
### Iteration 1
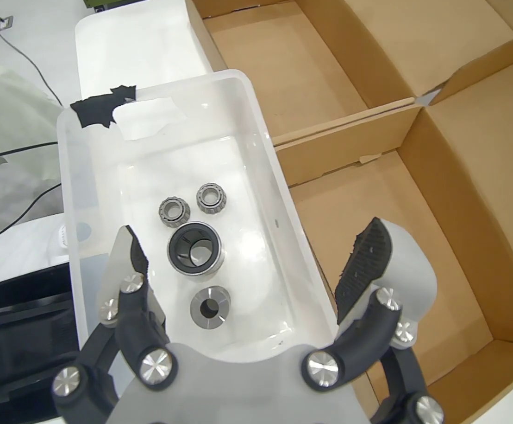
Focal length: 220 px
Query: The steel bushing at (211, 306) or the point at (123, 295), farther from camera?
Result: The steel bushing at (211, 306) lies farther out.
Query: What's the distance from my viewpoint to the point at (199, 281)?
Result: Approximately 263 mm.
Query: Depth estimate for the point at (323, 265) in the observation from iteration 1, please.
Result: 276 mm from the camera.

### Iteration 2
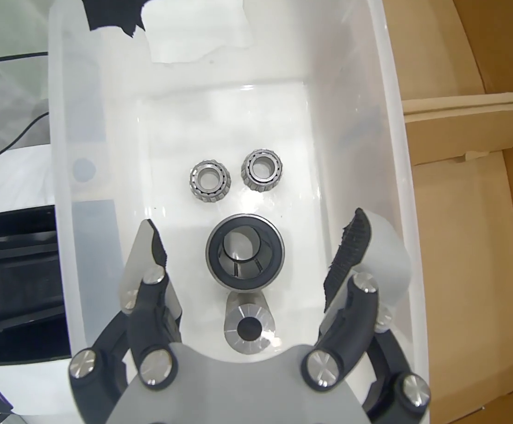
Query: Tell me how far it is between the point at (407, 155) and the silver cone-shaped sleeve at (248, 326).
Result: It's about 151 mm.
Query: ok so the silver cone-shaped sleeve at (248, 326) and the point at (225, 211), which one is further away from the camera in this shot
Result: The point at (225, 211) lies farther out.

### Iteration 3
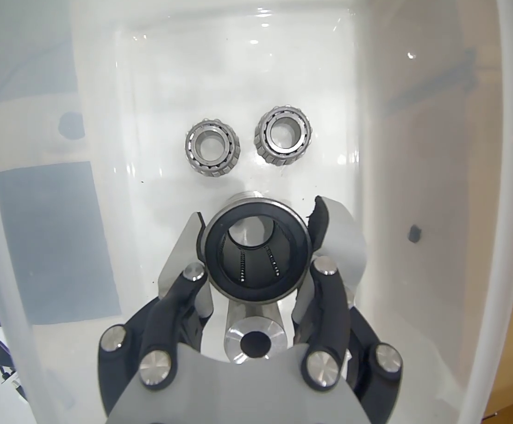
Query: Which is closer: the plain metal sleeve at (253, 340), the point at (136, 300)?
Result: The plain metal sleeve at (253, 340) is closer to the camera.
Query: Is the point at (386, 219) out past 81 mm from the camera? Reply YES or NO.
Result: YES.
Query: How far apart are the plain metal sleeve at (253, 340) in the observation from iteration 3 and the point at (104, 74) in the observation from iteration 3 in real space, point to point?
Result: Around 204 mm, point to point.
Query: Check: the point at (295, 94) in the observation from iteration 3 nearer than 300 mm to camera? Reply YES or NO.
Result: YES.
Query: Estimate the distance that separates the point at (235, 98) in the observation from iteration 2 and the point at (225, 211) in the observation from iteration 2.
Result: Roughly 111 mm in a straight line.
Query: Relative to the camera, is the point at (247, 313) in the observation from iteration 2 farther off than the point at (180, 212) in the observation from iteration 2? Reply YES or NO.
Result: NO.
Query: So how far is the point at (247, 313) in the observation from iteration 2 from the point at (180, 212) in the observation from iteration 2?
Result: approx 110 mm
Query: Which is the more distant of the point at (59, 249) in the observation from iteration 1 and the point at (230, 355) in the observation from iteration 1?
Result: The point at (59, 249) in the observation from iteration 1 is farther.
